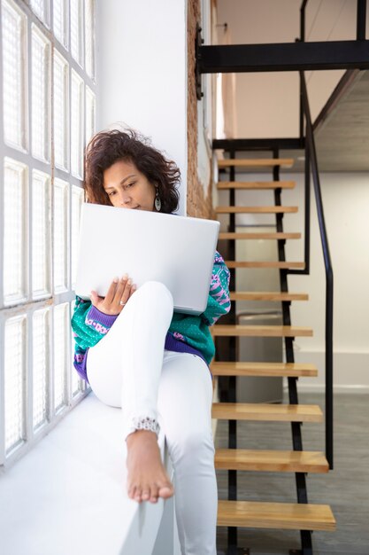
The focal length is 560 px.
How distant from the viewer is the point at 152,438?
3.44 ft

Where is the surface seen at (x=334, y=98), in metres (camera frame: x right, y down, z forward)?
(0.94, -1.12, 3.51)

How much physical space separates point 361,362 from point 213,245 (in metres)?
4.79

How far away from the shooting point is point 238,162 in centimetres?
446

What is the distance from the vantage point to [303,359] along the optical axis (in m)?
5.75

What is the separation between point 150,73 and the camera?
6.24 feet

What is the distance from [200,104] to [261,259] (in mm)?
2770

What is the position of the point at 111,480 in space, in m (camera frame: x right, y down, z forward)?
(-0.14, 0.38, 1.06)

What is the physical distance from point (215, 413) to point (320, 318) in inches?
129

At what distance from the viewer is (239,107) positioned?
20.2 feet

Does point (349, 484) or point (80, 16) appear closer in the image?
point (80, 16)

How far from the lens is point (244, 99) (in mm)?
6133

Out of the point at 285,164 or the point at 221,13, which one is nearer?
the point at 285,164

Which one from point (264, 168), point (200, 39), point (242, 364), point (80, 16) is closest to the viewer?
point (80, 16)

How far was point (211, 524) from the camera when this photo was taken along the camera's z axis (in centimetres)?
131

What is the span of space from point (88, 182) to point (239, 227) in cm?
419

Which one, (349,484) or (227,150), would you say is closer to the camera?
(349,484)

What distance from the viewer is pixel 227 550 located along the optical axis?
8.53 feet

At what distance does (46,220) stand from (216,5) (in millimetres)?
5155

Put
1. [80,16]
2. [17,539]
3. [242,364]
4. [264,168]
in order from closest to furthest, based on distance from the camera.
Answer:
[17,539] → [80,16] → [242,364] → [264,168]

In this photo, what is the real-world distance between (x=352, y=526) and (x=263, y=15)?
5.22 m

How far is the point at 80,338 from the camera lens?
5.12 feet

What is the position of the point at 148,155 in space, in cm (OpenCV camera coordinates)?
(-11, -37, 170)
